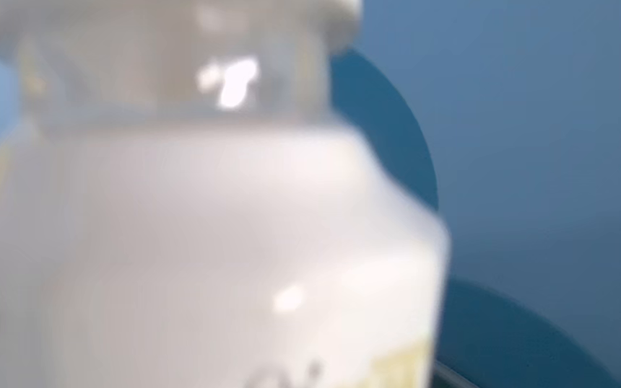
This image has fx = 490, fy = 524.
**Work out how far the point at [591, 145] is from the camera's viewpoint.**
Roughly 54.0 cm from the viewpoint.

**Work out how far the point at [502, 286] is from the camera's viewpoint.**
Roughly 63.8 cm from the viewpoint.

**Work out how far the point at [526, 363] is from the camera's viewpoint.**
Roughly 64.9 cm from the viewpoint.

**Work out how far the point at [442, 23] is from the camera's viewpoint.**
Roughly 57.1 cm from the viewpoint.

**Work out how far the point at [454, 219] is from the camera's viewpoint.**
Roughly 63.9 cm from the viewpoint.

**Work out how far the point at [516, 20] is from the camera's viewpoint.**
Roughly 53.5 cm from the viewpoint.

